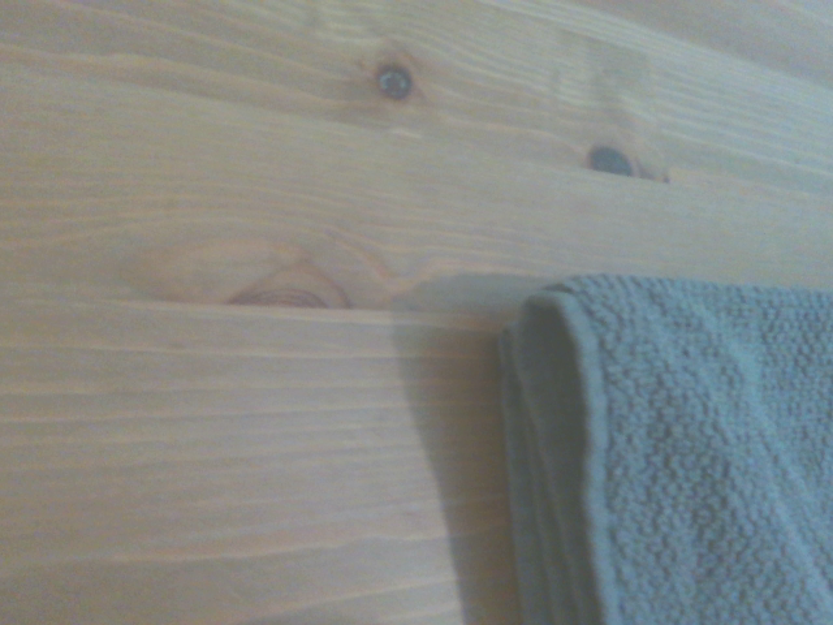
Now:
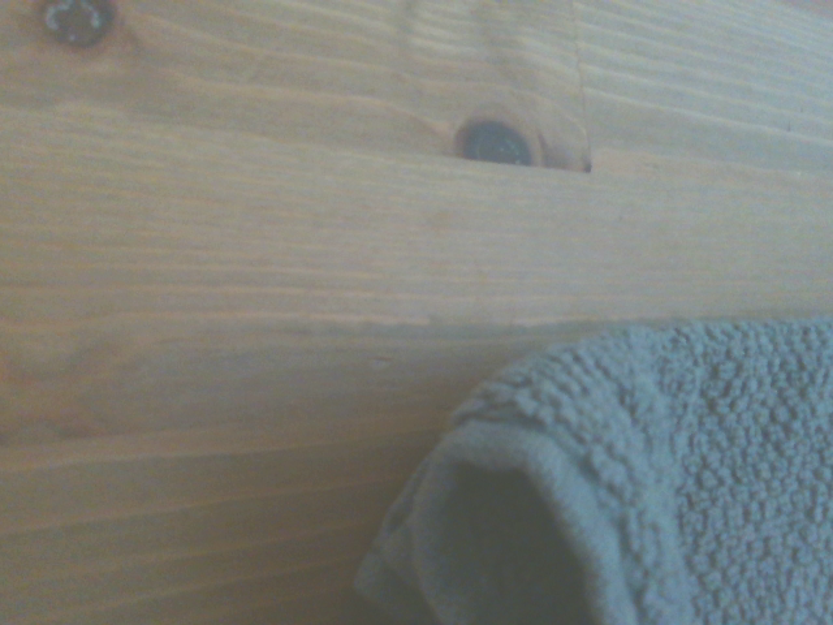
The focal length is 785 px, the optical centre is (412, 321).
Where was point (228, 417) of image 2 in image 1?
[479, 311]
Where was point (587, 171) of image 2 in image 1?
[666, 182]
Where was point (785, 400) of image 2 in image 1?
[810, 335]
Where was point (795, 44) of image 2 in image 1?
[797, 104]
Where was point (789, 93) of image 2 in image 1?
[794, 137]
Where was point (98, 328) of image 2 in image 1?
[416, 253]
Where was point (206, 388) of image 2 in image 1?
[468, 293]
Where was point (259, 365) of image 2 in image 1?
[493, 283]
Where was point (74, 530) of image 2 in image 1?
[412, 363]
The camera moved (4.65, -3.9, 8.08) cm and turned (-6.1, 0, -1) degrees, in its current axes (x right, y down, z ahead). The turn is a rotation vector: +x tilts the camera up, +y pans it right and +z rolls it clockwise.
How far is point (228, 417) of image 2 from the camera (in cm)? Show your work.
Same point in image 1: (479, 311)
Lens distortion: small
Corrected for the turn = (479, 311) rotated by (6.1, 0, 1) degrees = (480, 228)
Shift in x = 480 − 228 = 252 px
Pixels from centre = 480 − 412 = 68 px
Depth = (focal length × move right − pixels from centre × move ahead) ÷ shift = (785 × 4.65 − 68 × 8.08) ÷ 252 = (3650.25 − 549.44) ÷ 252 = 3100.81 ÷ 252 = 12.3 cm
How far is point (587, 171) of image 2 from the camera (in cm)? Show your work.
Same point in image 1: (666, 182)
Lens distortion: small
Corrected for the turn = (666, 182) rotated by (6.1, 0, 1) degrees = (675, 98)
Shift in x = 675 − 587 = 88 px
Pixels from centre = 675 − 412 = 263 px
Depth = (focal length × move right − pixels from centre × move ahead) ÷ shift = (785 × 4.65 − 263 × 8.08) ÷ 88 = (3650.25 − 2125.04) ÷ 88 = 1525.21 ÷ 88 = 17.3 cm
